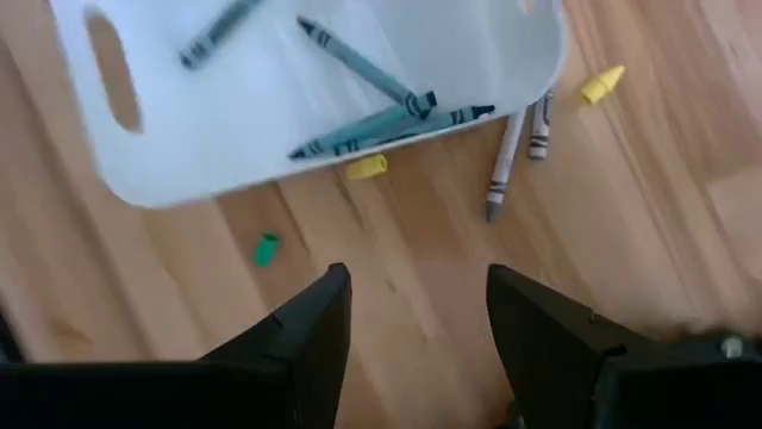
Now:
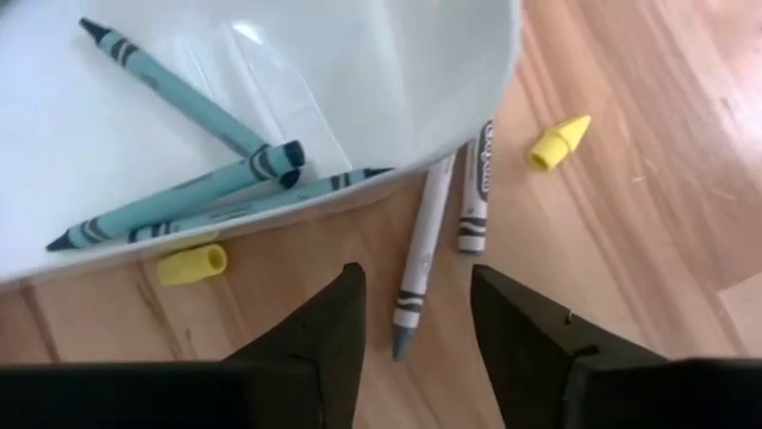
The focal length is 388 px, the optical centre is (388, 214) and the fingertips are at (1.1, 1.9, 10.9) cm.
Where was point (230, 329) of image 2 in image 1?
[389, 205]
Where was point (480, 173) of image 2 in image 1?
[545, 107]
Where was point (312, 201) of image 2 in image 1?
[441, 132]
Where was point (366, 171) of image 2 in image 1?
[472, 108]
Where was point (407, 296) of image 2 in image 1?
[495, 184]
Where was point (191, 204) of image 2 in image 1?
[369, 130]
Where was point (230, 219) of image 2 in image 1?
[392, 141]
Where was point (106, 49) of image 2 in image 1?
[314, 38]
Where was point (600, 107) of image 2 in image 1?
[634, 57]
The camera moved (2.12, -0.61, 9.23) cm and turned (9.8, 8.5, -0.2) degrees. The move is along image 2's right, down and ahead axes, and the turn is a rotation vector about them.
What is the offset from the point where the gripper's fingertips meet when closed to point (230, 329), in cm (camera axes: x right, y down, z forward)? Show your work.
In image 1: (389, 205)
Lens distortion: small
With the camera's turn undone = (389, 205) rotated by (-9.8, -8.5, 0.2) degrees = (331, 272)
Parallax in x = 331 - 230 = 101 px
Pixels from centre = 331 - 388 = -57 px
Depth = (focal length · move right - pixels from centre · move ahead) / parallax = (388 · 2.12 - (-57) · 9.23) / 101 = (822.56 - (-526.11)) / 101 = 1348.67 / 101 = 13.4 cm
Right of the camera = (x - centre x) · depth / focal length = (230 - 388) · 13.4 / 388 = -5.5 cm
Down from the camera = (y - centre y) · depth / focal length = (329 - 214) · 13.4 / 388 = 4.0 cm
From the fingertips = (right, down, depth) - fingertips = (-5.5, 4.0, 13.4) - (1.1, 1.9, 10.9) = (-6.6, 2.1, 2.5) cm
Is that point where the fingertips would close? no
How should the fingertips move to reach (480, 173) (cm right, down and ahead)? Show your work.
In image 1: (545, 107)
Lens distortion: small
With the camera's turn undone = (545, 107) rotated by (-9.8, -8.5, 0.2) degrees = (478, 180)
Parallax in y = 180 - 173 = 7 px, too small to triangulate
Depth ≈ 13.9 cm
Right of the camera = (x - centre x) · depth / focal length = (480 - 388) · 13.9 / 388 = 3.3 cm
Down from the camera = (y - centre y) · depth / focal length = (173 - 214) · 13.9 / 388 = -1.5 cm
From the fingertips = (right, down, depth) - fingertips = (3.3, -1.5, 13.9) - (1.1, 1.9, 10.9) = (2.2, -3.4, 3.0) cm
Is that point where the fingertips would close? no
